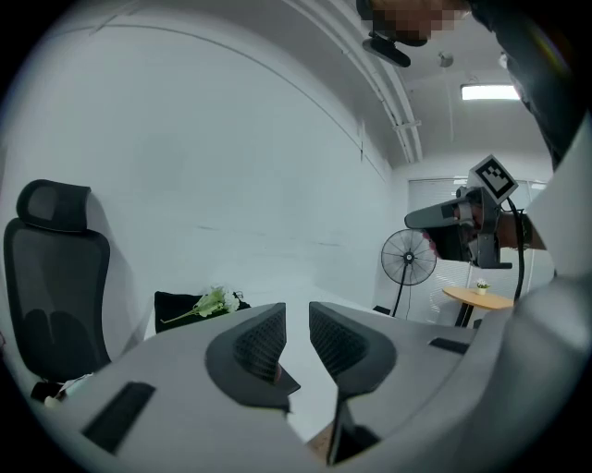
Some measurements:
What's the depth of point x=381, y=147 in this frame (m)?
1.870 m or so.

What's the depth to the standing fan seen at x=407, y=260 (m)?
Its depth is about 1.619 m.

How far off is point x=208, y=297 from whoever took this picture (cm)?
Approximately 42.4 cm.

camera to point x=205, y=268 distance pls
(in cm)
About 52.4 cm from the camera.

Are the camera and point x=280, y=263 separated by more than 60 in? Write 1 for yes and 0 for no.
0

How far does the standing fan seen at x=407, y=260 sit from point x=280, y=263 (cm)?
~182.6 cm

